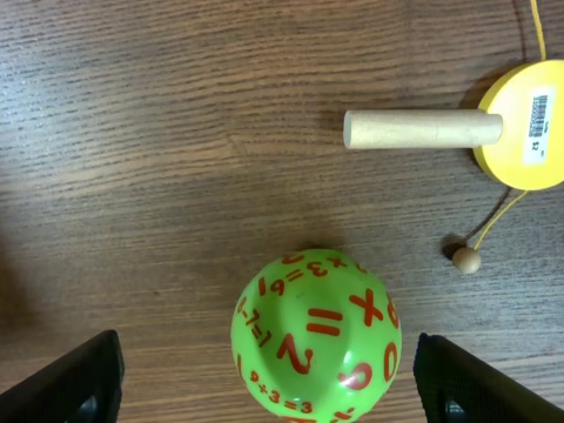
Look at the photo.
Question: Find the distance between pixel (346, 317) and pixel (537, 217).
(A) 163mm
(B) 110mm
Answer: B

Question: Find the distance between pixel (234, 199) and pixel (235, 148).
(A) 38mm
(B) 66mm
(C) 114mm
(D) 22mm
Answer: D

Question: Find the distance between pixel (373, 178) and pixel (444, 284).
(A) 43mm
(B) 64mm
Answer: B

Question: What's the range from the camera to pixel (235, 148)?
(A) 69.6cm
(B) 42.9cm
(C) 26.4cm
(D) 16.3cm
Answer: D

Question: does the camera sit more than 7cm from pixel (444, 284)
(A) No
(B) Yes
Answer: B

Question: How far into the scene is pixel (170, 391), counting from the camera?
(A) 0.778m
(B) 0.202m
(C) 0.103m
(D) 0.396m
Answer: B

